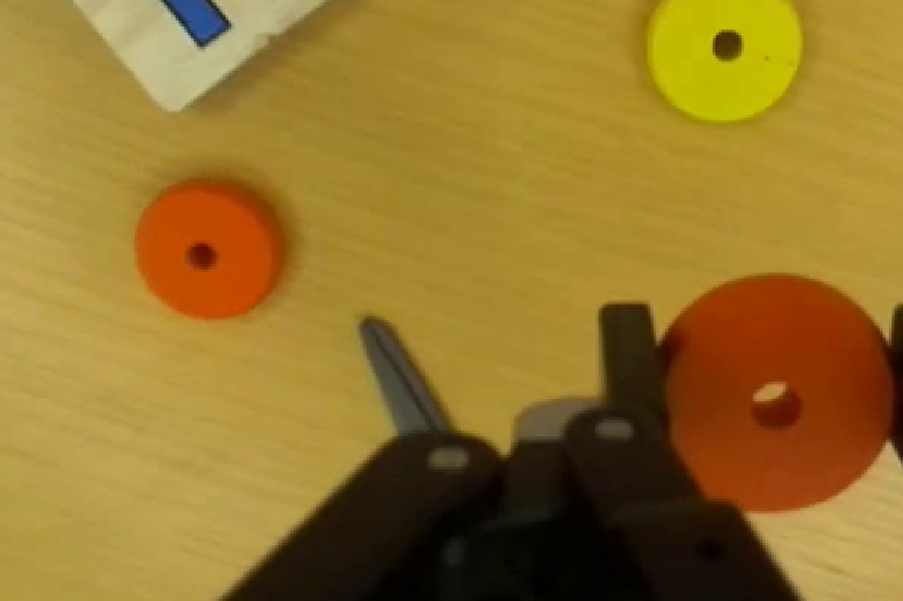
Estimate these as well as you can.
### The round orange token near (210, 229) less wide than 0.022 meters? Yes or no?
No

